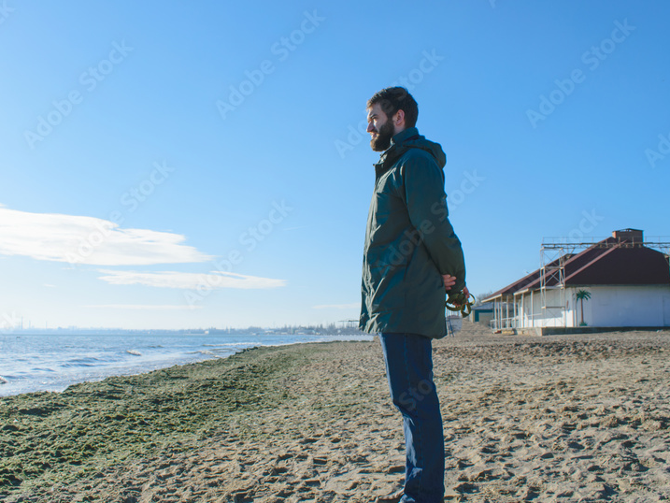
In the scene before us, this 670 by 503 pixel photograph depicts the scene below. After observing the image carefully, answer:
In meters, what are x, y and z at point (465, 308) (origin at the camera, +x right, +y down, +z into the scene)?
(0.69, 0.31, 2.74)

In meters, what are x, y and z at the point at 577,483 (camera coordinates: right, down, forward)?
(1.28, 1.23, 2.74)

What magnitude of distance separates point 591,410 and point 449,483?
75.7 inches

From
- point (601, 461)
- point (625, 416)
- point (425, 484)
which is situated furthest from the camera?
point (625, 416)

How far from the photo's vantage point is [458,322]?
5010cm

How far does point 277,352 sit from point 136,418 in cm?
2005

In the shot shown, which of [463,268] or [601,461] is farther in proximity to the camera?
[601,461]

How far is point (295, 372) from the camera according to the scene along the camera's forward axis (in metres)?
12.8

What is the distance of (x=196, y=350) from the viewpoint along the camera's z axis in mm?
36848

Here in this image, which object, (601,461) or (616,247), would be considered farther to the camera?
(616,247)

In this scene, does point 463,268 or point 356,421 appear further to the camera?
point 356,421

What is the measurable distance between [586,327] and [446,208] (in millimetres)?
26298

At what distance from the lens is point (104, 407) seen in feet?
22.6

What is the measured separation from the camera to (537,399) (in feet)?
16.5

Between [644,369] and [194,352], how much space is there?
2863cm

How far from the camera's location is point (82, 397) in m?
7.74

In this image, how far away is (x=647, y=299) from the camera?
27847mm

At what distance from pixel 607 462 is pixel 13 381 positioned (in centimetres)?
1559

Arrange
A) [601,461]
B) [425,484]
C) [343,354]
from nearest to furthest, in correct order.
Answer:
[425,484]
[601,461]
[343,354]

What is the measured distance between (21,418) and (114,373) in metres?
10.8

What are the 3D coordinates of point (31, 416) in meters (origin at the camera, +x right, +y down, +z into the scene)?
(-3.71, 2.02, 6.18)

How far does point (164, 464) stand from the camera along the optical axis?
393cm

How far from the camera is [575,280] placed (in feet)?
90.7
